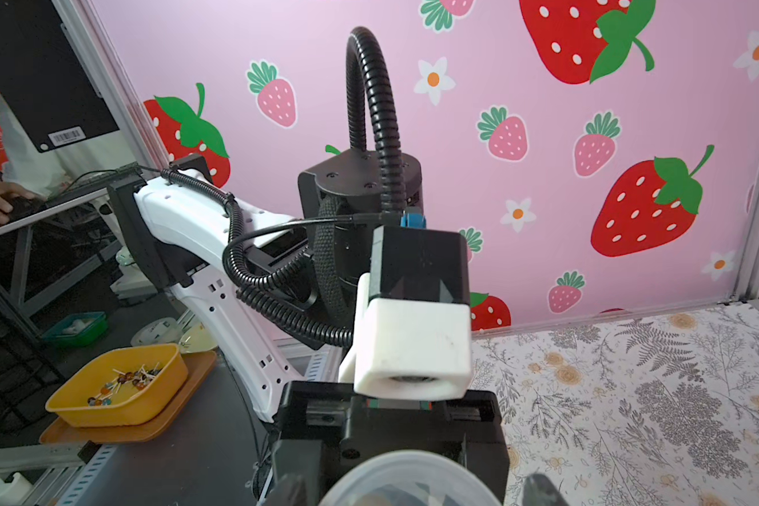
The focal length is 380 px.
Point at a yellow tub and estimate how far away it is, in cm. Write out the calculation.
Position in the image: (133, 410)
Endpoints: (53, 394), (185, 380)
Size in the image = sqrt((185 - 53)^2 + (394 - 380)^2) = 133 px
Physical size: about 26.3 cm
Depth = focal length * physical size / size in the image = 380 * 26.3 / 133 = 75.1 cm
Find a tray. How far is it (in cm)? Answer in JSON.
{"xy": [60, 431], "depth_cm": 76.7}
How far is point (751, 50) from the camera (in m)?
0.56
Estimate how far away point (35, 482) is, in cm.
70.9
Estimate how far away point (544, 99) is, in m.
0.60
